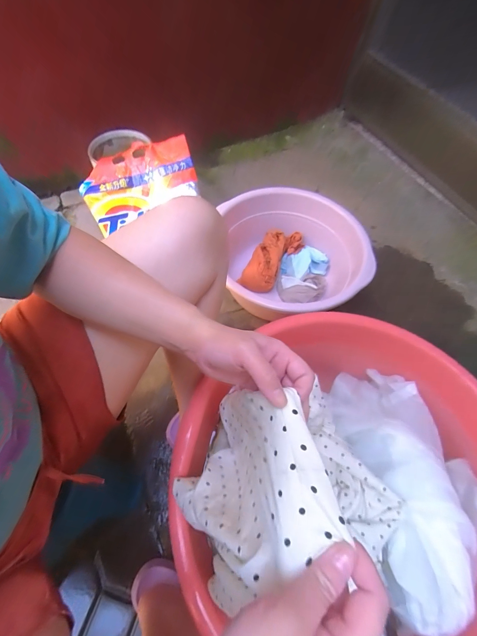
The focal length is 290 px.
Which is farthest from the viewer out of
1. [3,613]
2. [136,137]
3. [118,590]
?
[136,137]

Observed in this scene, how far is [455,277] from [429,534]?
0.725 metres

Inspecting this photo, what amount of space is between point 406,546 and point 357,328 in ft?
1.159

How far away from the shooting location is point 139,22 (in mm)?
786

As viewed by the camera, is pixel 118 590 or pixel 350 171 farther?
pixel 350 171

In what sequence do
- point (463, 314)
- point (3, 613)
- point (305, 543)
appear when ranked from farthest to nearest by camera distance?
1. point (463, 314)
2. point (3, 613)
3. point (305, 543)

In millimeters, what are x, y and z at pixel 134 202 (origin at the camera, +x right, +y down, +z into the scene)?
(-305, -340, 851)

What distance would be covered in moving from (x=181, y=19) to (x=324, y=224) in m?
0.616

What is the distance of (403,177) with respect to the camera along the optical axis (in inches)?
41.18

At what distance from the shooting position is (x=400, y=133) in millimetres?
1047

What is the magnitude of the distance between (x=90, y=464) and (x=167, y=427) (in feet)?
0.541

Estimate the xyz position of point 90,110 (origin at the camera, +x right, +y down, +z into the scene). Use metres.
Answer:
(-0.568, -0.796, 1.112)

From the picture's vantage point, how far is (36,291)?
0.344 meters

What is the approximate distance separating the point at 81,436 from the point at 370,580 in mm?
349

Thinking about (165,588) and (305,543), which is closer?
(305,543)

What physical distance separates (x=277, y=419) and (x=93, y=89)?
1326 millimetres

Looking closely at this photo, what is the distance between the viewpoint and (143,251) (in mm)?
421

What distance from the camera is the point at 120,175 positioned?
84.4 centimetres

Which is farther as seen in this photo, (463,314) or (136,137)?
(136,137)

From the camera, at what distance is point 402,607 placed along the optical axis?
42.3 centimetres

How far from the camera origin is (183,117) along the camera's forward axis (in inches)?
39.13

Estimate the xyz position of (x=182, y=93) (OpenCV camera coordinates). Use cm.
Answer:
(-17.4, -70.0, 90.3)

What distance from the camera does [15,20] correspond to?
3.061 ft
